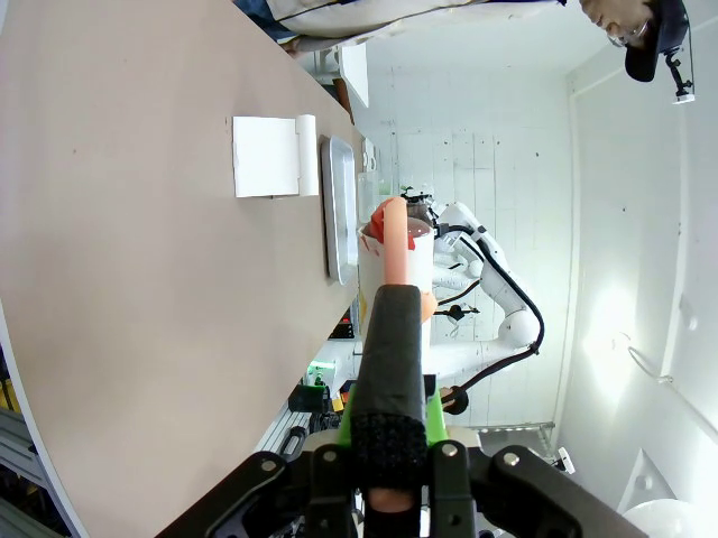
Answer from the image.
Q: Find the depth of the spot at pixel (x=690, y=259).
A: 69.0 inches
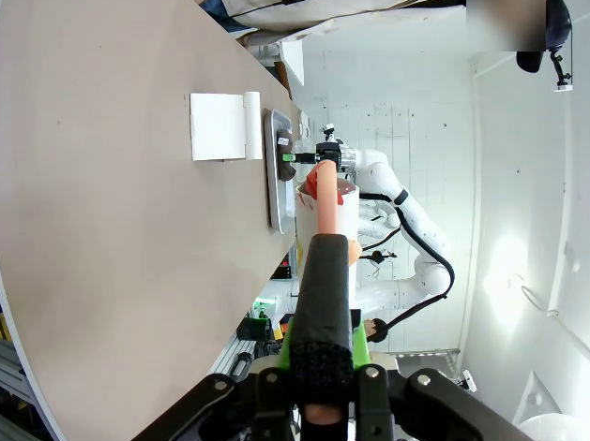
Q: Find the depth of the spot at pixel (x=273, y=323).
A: 48.4 inches
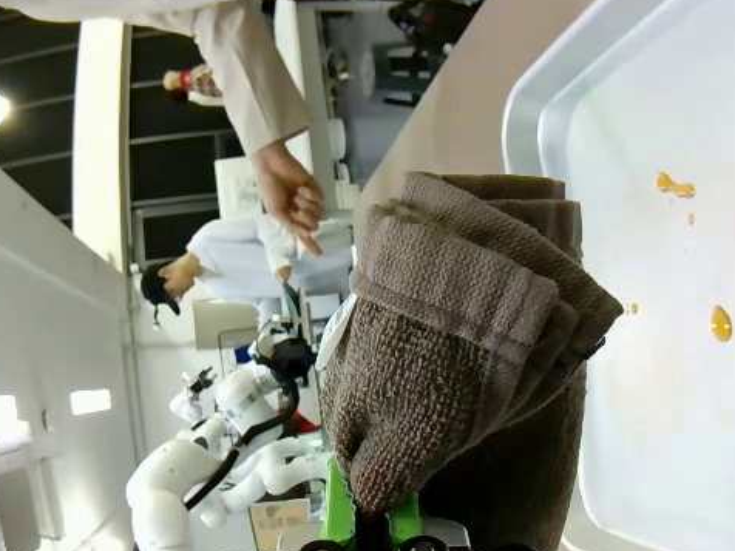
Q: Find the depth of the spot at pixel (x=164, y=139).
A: 226.3 inches
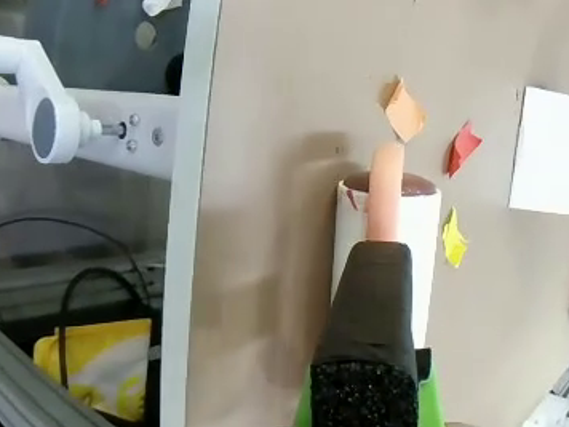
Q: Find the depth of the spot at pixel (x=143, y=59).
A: 27.8 inches
